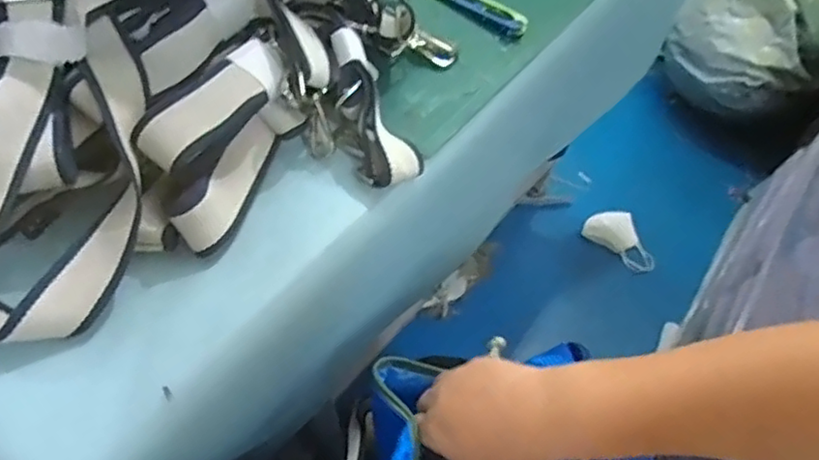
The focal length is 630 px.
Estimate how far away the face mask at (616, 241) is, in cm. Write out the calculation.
Opposite edges: (586, 218), (655, 266)
Actual span ≈ 18.2 cm
Span in pixels = √((655 - 586)² + (266 - 218)²) = 84 px
Distance from the camera = focal length × actual span / span in pixels = 630 × 18.2 / 84 = 136.5 cm
